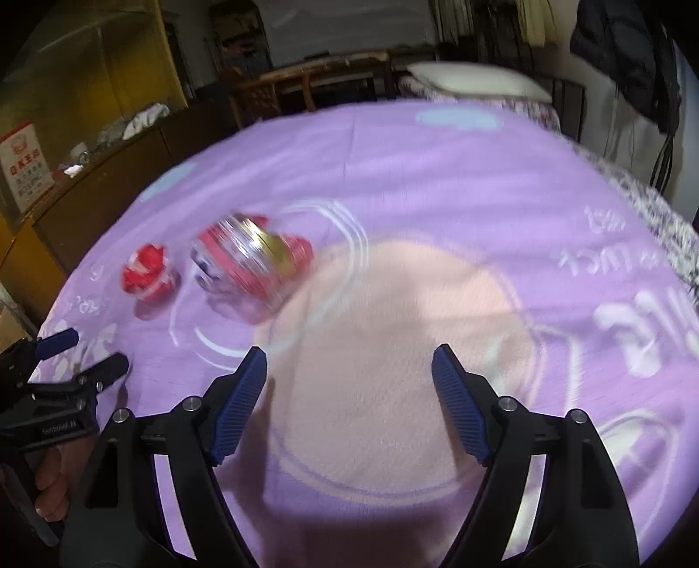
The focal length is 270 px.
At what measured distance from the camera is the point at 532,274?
0.466 ft

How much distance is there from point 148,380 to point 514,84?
1536mm

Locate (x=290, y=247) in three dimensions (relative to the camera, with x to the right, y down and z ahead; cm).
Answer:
(-3.6, -1.9, 15.9)

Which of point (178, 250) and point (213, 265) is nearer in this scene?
point (213, 265)

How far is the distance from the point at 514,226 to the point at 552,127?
133.2cm

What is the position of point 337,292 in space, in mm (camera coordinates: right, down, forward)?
(-8, 8, 161)

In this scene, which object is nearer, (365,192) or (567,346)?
(567,346)

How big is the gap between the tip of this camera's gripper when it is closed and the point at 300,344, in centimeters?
3.0

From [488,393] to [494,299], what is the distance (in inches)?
2.95

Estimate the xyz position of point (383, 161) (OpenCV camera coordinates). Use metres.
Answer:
(0.036, -0.130, 0.274)

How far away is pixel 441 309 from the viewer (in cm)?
13.9

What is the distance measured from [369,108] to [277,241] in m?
0.479

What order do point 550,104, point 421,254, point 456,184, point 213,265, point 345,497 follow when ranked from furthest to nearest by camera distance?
point 550,104 > point 456,184 > point 421,254 > point 213,265 > point 345,497

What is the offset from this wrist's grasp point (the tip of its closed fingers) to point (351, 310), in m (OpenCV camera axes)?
(-0.001, -0.019, 0.021)

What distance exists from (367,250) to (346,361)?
0.081 meters

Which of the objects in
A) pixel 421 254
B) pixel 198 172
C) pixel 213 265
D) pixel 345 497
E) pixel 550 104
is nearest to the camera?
pixel 345 497

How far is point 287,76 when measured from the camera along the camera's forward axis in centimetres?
80.8

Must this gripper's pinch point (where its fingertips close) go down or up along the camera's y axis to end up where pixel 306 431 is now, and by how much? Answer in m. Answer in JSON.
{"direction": "down", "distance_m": 0.033}

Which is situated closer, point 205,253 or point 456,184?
point 205,253

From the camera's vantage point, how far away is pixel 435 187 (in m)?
0.223

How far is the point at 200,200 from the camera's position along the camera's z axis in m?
0.310

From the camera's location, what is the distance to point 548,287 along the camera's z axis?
0.133 meters

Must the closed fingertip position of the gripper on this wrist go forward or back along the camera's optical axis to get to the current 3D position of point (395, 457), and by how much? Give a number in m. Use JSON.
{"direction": "back", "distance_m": 0.036}

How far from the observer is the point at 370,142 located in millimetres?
325

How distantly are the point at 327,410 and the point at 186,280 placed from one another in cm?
16.5

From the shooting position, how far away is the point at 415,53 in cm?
221.9

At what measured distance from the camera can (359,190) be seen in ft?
0.777
